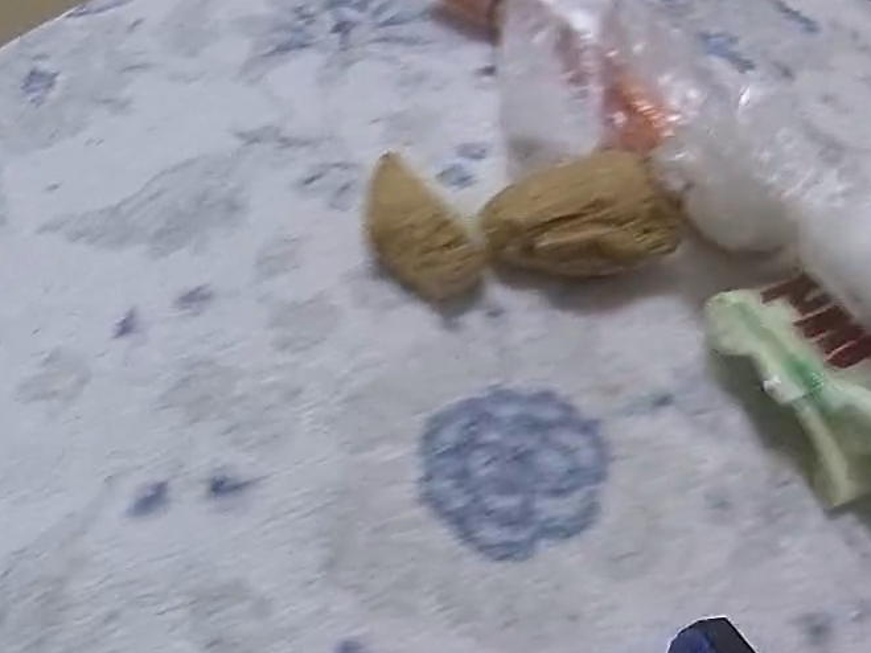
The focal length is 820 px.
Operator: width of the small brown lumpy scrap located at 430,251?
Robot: 0.020 m.
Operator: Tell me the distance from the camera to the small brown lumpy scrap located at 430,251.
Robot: 0.182 m.
